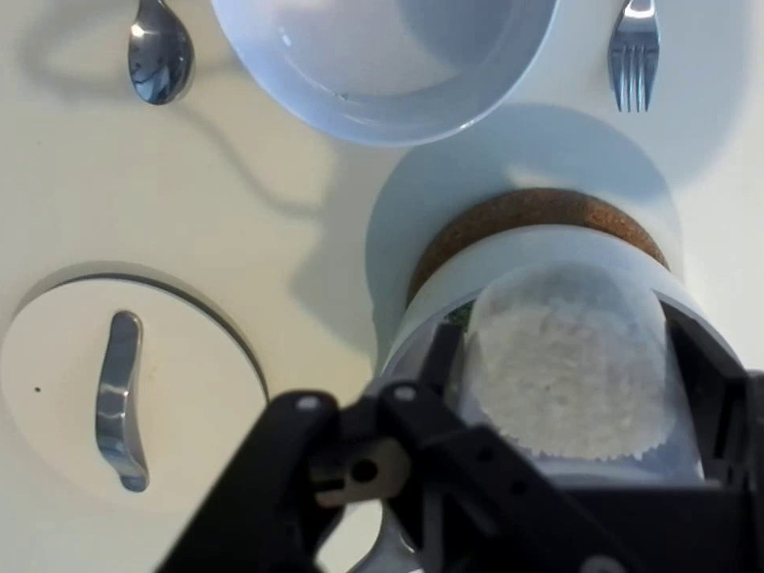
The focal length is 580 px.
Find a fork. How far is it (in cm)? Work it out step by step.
Location: (635, 37)
Edge pixels: (609, 56), (658, 56)
Size in pixels = 658 - 609 = 49 px
Real size: about 2.9 cm
Distance from the camera = focal length * real size / size in pixels = 580 * 2.9 / 49 = 34.3 cm
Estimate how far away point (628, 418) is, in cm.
13.1
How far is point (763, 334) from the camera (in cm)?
40.5
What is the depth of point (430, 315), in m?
0.286
